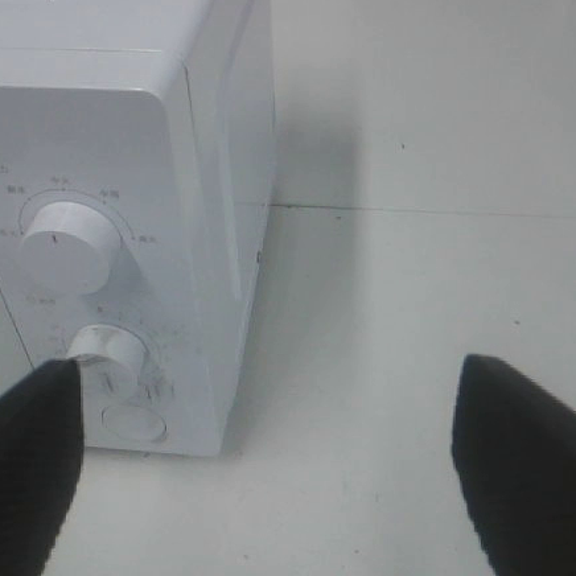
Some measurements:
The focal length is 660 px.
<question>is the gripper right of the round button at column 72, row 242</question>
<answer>yes</answer>
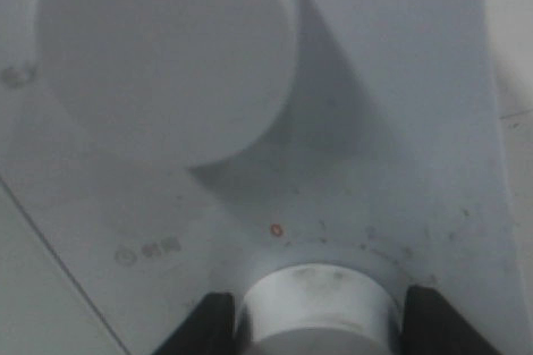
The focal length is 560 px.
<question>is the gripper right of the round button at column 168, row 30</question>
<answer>yes</answer>
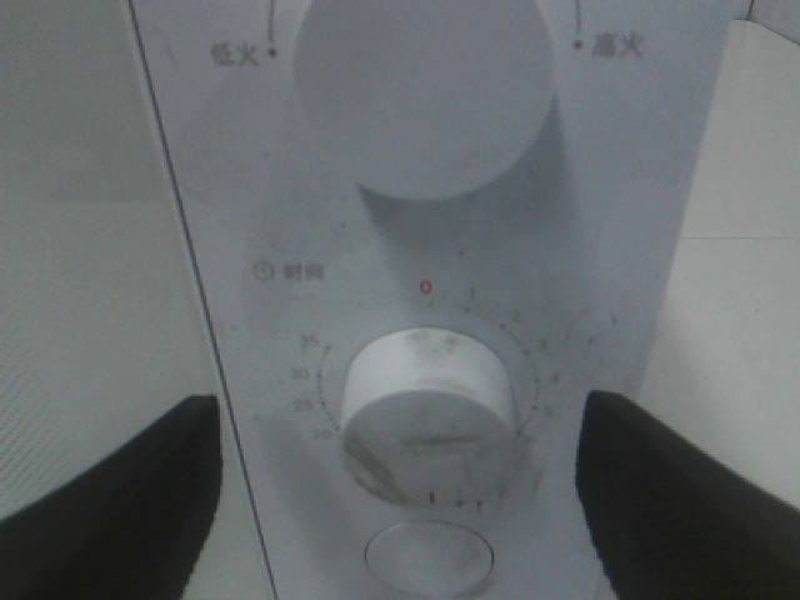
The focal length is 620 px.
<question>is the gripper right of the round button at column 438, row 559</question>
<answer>no</answer>
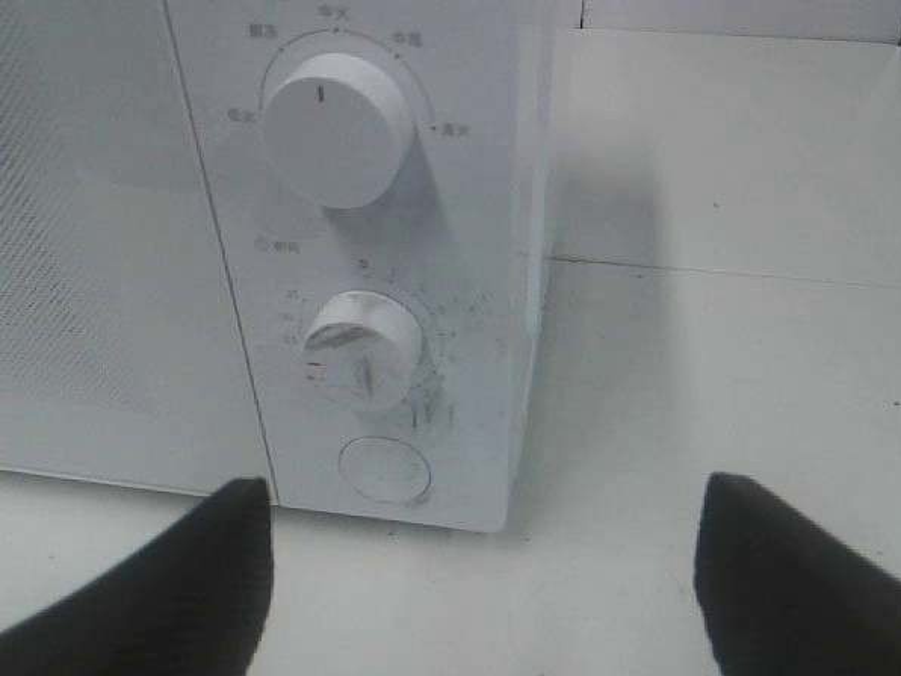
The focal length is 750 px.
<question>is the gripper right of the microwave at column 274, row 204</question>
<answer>yes</answer>
